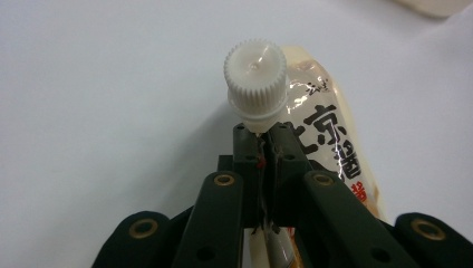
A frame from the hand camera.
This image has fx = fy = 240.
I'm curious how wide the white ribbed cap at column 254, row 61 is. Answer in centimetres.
about 2.0 cm
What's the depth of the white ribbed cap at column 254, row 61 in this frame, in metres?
about 0.085 m
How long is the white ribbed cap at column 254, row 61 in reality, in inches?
about 1.4 in
